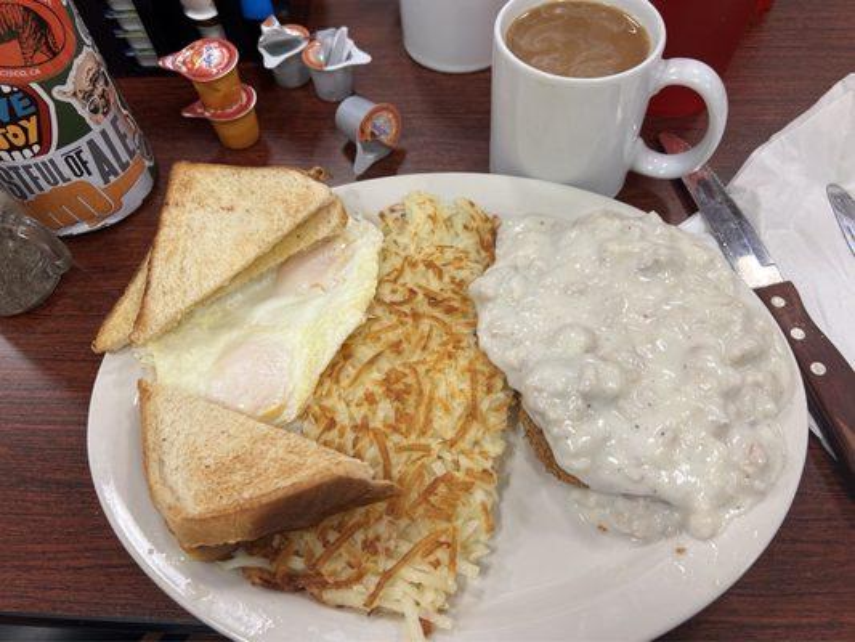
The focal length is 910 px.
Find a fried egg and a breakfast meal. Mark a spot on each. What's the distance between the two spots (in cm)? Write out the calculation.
Fried egg: at (273, 329), depth ≈ 42.1 cm
Breakfast meal: at (416, 390), depth ≈ 39.4 cm
Difference across the image ≈ 7.1 cm
Depth difference = 42.1 - 39.4 = 2.7 cm
Distance = √(difference across the image² + depth difference²) = √(7.1² + 2.7²) = 7.6 cm
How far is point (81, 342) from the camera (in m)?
0.46
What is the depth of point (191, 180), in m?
0.45
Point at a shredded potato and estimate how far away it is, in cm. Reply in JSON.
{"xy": [408, 429], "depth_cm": 38.8}
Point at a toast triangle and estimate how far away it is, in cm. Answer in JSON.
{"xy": [241, 474], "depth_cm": 37.1}
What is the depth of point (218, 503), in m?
0.36
